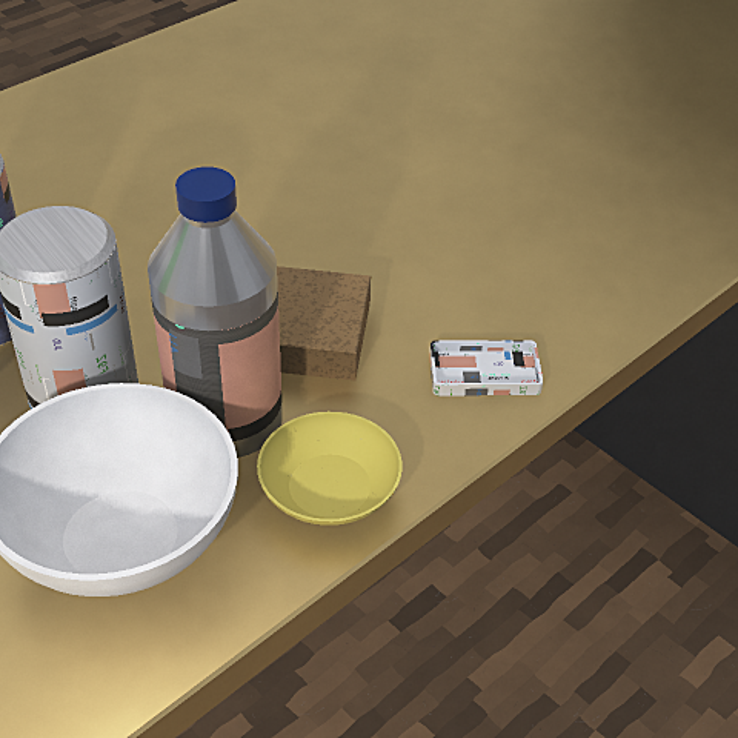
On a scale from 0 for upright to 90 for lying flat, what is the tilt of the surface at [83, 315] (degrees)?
0°
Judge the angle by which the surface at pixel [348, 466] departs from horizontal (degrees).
2°
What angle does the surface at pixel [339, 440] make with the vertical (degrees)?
49°
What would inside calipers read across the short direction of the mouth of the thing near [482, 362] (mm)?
37 millimeters
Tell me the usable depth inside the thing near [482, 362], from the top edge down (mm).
8 millimeters
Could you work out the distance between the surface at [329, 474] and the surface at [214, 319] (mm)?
125 millimeters
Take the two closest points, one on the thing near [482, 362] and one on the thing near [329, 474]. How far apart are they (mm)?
61 millimeters
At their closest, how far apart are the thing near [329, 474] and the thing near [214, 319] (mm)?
10 millimeters
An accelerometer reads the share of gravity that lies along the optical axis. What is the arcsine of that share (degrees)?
45°
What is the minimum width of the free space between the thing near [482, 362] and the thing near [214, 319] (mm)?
95 millimeters
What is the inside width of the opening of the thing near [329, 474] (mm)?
79 millimeters
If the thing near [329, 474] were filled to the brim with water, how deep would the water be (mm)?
18 millimeters
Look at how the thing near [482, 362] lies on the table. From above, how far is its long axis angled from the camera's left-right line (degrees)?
2°
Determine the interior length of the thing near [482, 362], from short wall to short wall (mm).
66 millimeters
